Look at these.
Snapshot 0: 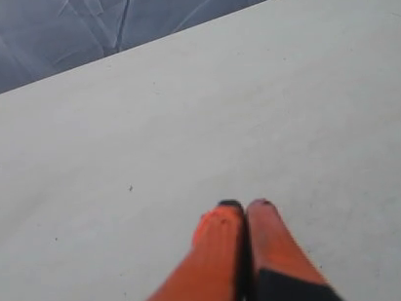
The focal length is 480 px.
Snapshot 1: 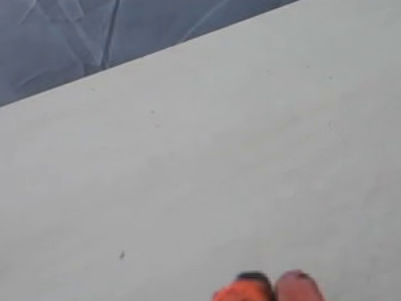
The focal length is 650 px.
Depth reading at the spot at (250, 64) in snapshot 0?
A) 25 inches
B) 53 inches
A
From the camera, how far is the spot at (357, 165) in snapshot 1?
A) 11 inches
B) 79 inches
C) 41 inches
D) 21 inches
D
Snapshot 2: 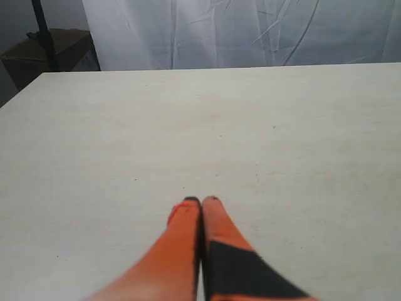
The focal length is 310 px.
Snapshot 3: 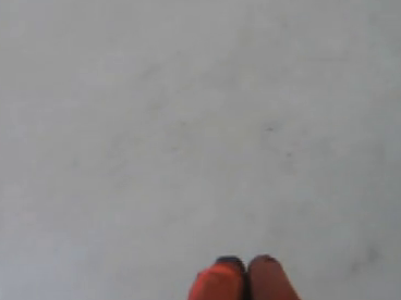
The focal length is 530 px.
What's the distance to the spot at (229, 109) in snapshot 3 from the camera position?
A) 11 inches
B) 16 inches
A
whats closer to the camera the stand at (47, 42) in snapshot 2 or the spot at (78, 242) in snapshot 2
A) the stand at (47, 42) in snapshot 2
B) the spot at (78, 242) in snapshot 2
B
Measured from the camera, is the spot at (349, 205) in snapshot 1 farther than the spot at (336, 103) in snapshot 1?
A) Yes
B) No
B
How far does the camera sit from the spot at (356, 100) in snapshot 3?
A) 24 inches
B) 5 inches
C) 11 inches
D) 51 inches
C
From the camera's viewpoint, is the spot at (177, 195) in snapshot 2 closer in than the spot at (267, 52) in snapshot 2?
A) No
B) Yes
B
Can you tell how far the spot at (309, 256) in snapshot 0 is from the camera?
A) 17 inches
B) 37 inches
A
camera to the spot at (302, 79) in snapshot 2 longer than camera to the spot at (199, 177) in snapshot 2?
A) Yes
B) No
A
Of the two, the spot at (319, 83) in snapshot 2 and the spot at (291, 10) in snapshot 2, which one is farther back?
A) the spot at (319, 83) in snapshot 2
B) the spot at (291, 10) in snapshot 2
B
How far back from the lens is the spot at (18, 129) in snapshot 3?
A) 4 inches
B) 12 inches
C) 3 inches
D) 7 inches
B
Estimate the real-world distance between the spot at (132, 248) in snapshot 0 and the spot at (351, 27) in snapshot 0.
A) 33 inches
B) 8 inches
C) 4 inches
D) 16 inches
D
